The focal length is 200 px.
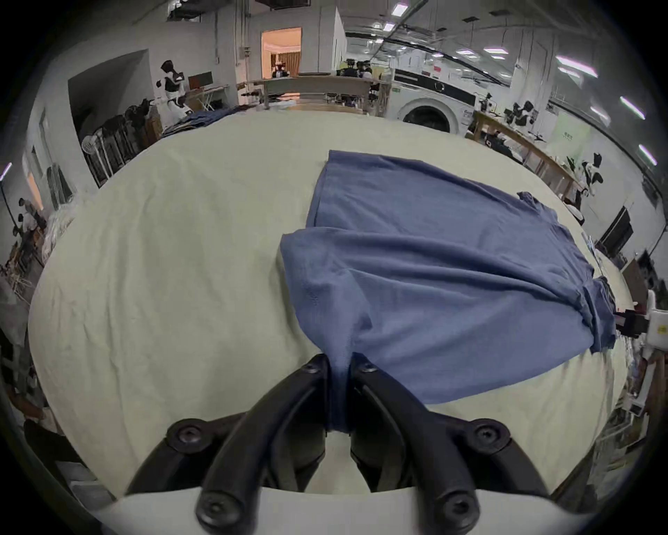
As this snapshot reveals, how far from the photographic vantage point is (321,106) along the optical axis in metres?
1.385

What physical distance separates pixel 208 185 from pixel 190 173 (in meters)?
0.088

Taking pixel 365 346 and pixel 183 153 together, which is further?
pixel 183 153

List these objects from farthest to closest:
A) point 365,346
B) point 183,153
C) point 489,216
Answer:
point 183,153, point 489,216, point 365,346

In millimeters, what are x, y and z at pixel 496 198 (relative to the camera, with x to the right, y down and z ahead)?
(290, -124, 263)

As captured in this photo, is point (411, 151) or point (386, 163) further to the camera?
point (411, 151)

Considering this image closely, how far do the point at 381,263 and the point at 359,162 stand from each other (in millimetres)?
179

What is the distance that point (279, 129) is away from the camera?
1.411ft

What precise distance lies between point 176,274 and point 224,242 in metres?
0.059

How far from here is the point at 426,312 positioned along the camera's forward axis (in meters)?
0.161

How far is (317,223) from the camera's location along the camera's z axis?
0.651 ft

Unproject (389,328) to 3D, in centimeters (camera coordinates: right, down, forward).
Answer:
(4.5, 4.9, 15.2)

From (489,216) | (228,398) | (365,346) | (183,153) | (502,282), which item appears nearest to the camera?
(228,398)

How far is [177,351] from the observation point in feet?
0.369

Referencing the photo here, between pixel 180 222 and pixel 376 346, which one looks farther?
pixel 180 222

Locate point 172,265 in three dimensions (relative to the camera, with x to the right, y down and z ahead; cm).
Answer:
(-16.3, -0.2, 15.6)

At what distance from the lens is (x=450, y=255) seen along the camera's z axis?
0.647 feet

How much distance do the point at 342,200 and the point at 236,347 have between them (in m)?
0.184

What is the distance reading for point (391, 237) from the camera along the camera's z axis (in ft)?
0.633

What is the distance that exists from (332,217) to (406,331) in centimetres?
13.3

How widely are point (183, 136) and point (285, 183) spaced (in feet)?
2.024

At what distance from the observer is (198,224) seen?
19.2 centimetres

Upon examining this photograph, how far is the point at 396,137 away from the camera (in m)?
0.452
